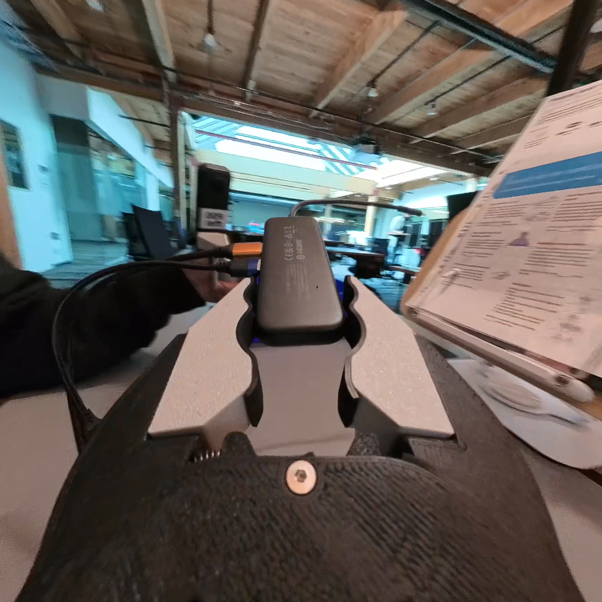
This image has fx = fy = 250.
Which of the black USB hub at 296,277 and the spot at 344,355 is the camera farther from?
The spot at 344,355.
Which of the spot at 19,177 and the spot at 85,114 is the camera farther from?
The spot at 85,114.
Which of the orange-collared plug at 247,250 and the spot at 29,372 is the camera farther from?
The spot at 29,372.
Which of the spot at 501,55 and the spot at 420,281 is the camera farther from?
The spot at 501,55.
What distance separates the spot at 293,23 from the camera? No need to be exact.
The camera is 3.18 m from the spot at 293,23.
